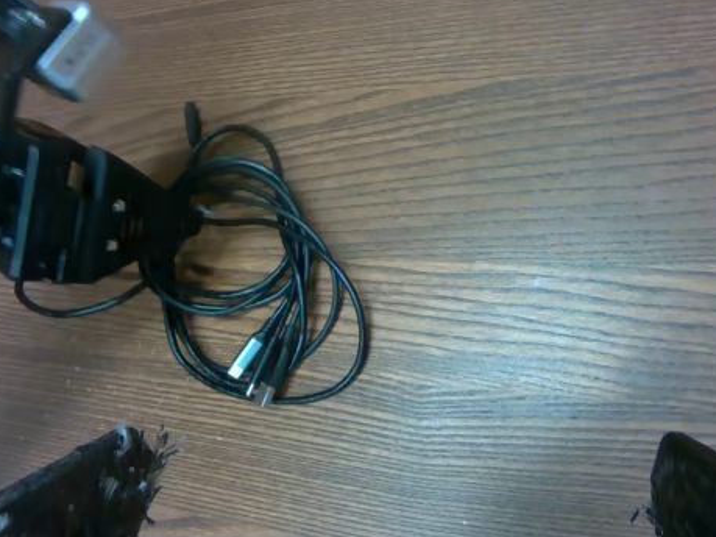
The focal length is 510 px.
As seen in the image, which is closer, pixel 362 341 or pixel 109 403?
pixel 362 341

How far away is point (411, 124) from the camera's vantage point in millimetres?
332

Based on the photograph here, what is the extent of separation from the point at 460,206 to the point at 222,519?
238mm

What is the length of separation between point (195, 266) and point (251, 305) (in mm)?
59

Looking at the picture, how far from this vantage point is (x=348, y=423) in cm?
29.8

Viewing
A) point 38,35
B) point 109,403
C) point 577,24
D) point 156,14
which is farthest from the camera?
point 156,14

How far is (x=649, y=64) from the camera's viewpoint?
0.28 m

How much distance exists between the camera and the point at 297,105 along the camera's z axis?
0.37 m

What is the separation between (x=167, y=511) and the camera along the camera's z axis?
327 millimetres

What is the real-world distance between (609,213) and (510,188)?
0.06 m

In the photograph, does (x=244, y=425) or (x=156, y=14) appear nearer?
(x=244, y=425)

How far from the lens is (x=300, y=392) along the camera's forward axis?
31.4 cm

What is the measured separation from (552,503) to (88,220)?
27.7cm

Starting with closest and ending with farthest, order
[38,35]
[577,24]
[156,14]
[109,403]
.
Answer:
[38,35]
[577,24]
[109,403]
[156,14]

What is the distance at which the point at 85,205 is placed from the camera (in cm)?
27.0

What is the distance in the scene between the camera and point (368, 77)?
0.35 metres

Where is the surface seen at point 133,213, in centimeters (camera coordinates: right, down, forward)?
(-12.4, -3.1, 29.5)

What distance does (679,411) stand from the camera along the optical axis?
236 mm

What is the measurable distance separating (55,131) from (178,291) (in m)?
0.13

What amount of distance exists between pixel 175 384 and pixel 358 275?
144mm

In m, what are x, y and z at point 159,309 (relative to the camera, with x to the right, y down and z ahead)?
(-0.137, 0.029, 0.368)

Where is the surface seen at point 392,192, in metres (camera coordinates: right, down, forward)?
(0.023, -0.048, 0.325)

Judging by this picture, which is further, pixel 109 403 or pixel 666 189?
pixel 109 403
